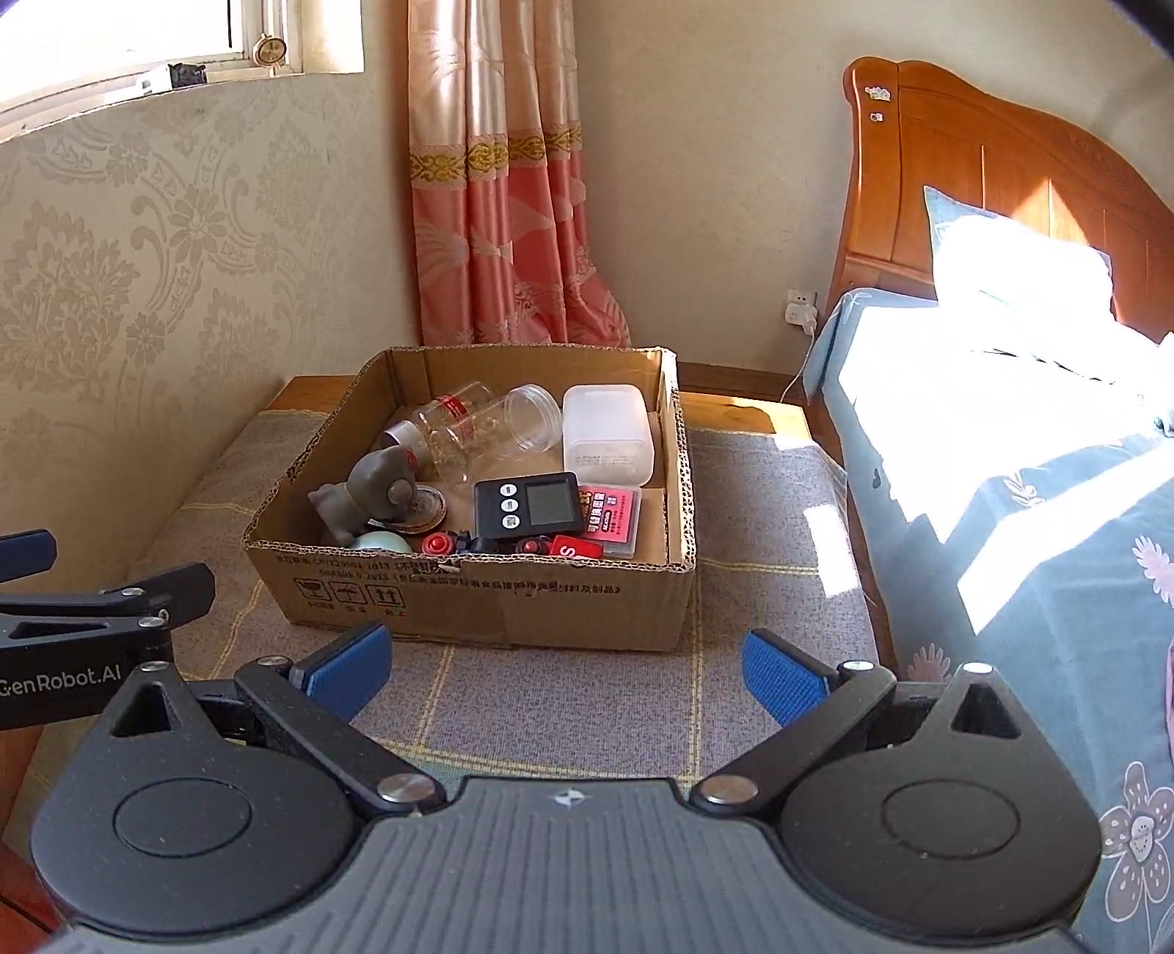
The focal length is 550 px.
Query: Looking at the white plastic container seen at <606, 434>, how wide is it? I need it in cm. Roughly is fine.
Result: 6 cm
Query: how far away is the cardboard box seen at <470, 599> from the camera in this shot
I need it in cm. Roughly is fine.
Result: 29 cm
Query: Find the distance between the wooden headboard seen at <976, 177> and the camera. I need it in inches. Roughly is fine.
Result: 35 in
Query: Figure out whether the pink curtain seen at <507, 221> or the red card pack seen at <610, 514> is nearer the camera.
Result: The red card pack
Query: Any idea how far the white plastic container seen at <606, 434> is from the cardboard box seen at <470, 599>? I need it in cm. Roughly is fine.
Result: 16 cm
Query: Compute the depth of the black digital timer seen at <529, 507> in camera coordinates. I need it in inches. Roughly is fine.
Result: 14 in
